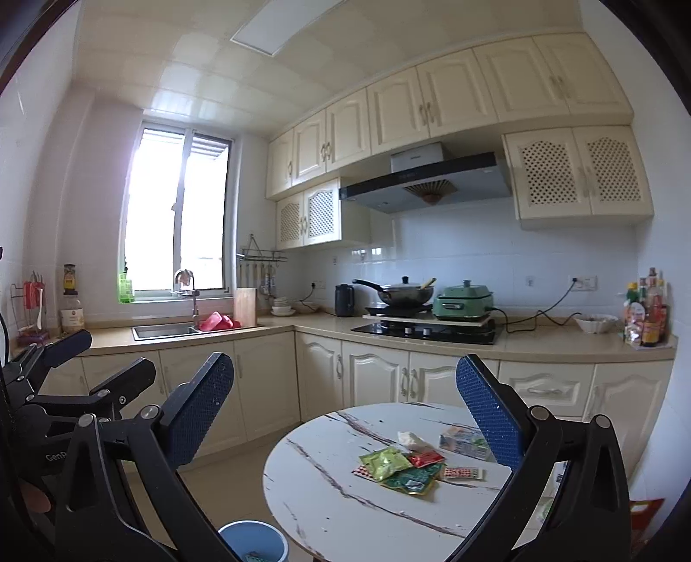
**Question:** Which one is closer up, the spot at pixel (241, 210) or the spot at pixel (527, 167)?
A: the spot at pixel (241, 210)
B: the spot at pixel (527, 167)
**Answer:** B

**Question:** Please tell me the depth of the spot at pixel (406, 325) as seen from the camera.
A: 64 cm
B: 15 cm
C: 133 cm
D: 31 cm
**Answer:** C

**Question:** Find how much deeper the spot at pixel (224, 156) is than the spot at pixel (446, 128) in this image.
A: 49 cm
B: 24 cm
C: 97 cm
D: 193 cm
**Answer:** C

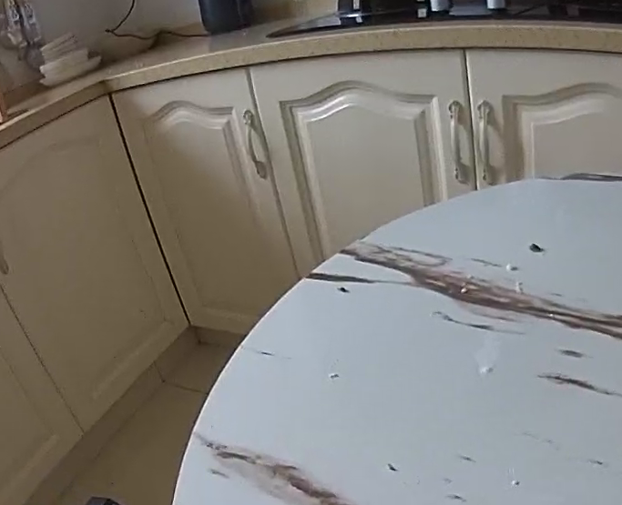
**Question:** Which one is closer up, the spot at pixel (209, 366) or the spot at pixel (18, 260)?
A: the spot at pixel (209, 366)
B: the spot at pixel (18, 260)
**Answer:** B

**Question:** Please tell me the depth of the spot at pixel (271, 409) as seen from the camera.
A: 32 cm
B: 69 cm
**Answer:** A

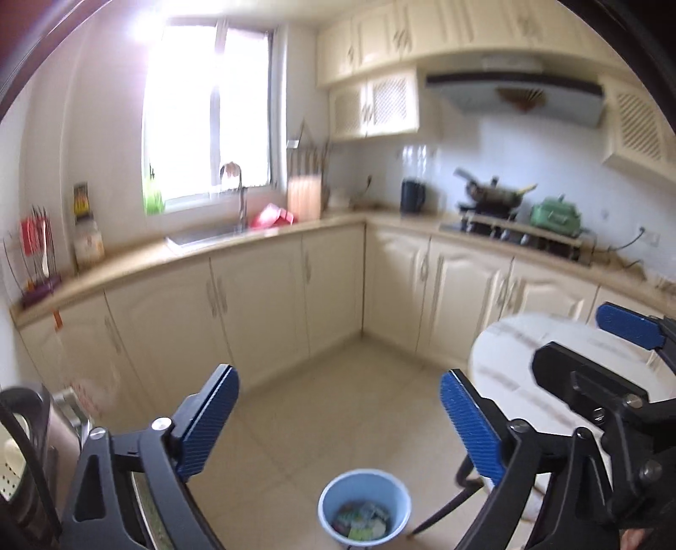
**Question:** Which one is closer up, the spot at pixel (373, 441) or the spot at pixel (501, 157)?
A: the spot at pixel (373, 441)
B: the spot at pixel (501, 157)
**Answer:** A

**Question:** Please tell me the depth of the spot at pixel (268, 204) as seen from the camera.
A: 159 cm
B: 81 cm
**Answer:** A

